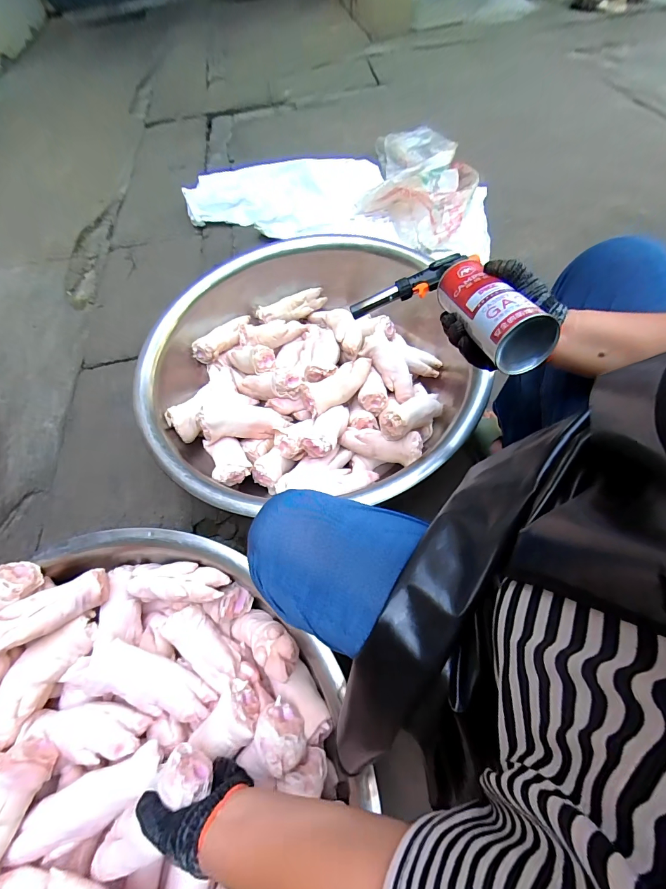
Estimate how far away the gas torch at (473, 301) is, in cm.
43.6
